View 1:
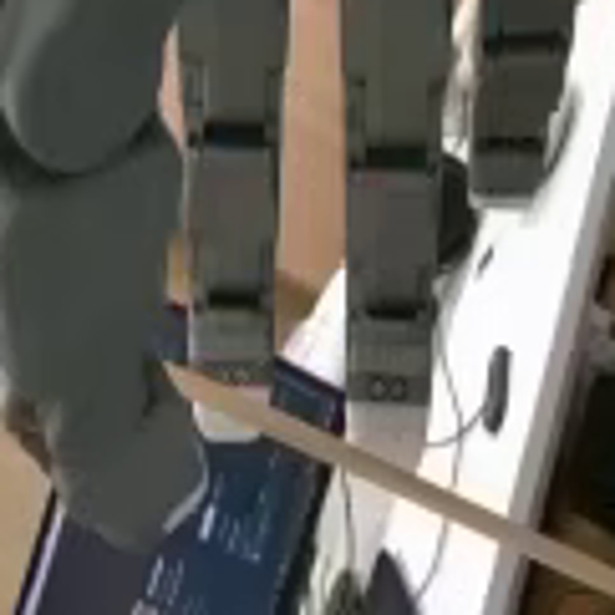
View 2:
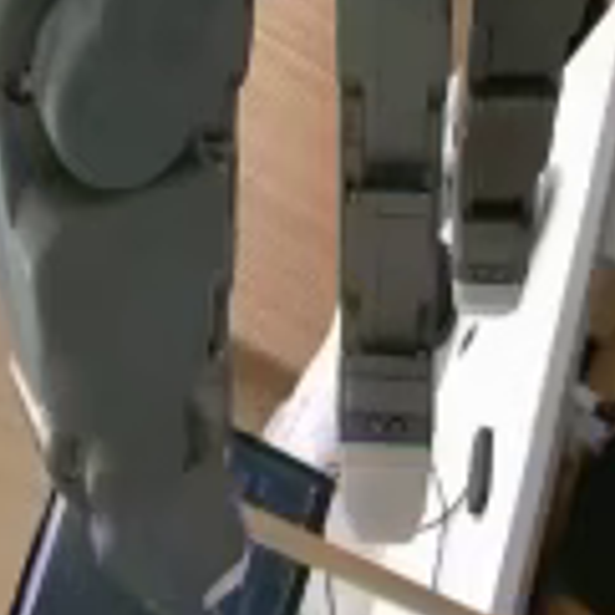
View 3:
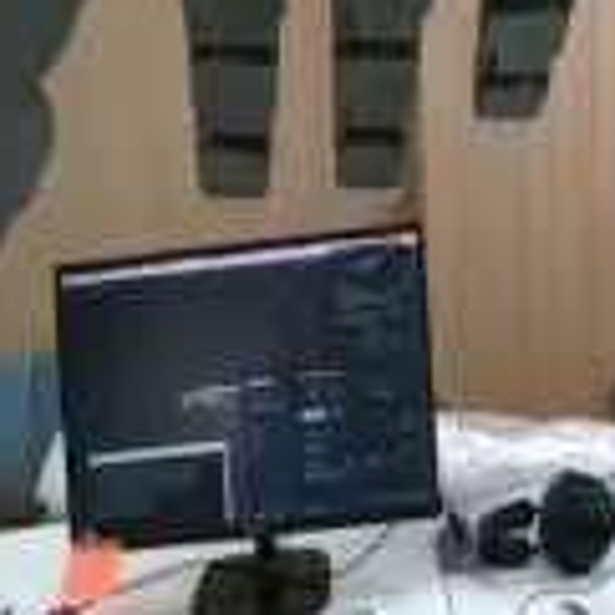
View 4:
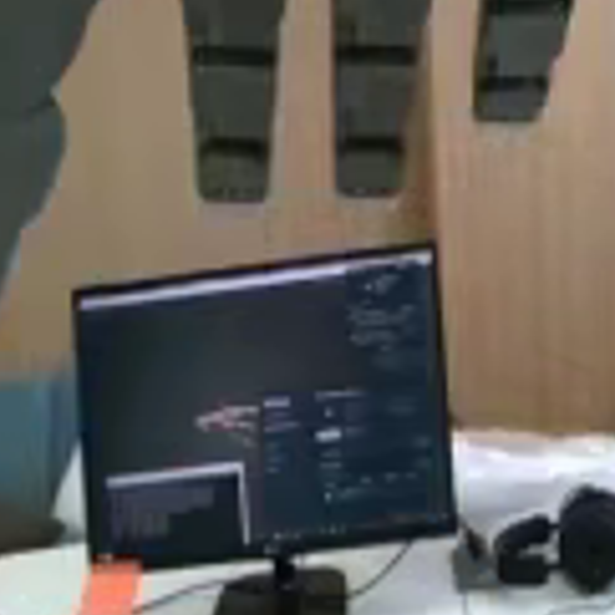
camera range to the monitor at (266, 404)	1.025 metres
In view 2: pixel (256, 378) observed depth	2.702 metres
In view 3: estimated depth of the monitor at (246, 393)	1.024 metres
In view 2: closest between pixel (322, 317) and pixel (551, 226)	Pixel (551, 226)
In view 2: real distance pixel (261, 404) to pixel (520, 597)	2.217 metres
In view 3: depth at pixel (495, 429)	1.185 metres
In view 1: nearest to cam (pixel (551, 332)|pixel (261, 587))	Pixel (551, 332)
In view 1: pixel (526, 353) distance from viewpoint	0.597 metres
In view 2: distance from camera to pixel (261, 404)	2.718 metres
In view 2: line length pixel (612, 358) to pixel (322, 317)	1.059 metres
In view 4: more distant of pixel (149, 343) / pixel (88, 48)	Pixel (88, 48)
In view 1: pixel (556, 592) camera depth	1.778 metres
